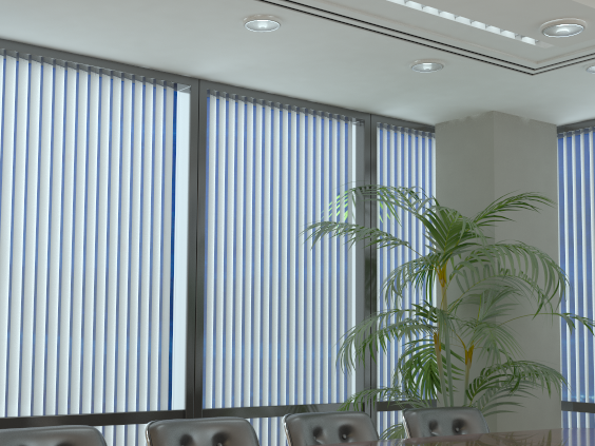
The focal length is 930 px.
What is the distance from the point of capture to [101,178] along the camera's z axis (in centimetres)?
598

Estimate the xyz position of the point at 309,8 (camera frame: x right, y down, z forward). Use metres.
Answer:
(0.06, -1.15, 5.05)

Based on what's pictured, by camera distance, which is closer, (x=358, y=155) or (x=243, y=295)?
(x=243, y=295)

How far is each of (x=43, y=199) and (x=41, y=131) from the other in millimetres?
428

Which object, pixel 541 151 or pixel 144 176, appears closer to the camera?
pixel 144 176

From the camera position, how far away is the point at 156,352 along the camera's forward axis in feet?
20.1

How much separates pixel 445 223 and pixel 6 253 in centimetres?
290

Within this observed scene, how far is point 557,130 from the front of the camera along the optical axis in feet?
25.9

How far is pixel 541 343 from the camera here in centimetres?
748

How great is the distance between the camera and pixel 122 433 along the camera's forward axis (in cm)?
592

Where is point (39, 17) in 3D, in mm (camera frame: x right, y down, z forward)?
(-1446, -1151, 5176)

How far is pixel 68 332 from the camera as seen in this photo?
18.9 ft

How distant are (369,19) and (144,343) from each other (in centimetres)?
253

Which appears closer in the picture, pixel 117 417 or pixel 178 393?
pixel 117 417

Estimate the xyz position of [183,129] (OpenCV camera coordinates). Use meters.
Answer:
(-0.79, -0.65, 6.41)

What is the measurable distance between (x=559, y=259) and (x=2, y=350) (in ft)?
15.2

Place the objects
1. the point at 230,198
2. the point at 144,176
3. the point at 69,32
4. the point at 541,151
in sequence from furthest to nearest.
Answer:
the point at 541,151
the point at 230,198
the point at 144,176
the point at 69,32

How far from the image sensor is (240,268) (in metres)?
6.63

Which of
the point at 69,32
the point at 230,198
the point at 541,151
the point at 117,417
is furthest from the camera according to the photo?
the point at 541,151

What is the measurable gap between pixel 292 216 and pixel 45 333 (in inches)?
83.7

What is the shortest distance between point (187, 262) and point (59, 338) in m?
1.01

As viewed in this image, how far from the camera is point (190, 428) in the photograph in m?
4.56

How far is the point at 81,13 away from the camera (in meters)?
5.12
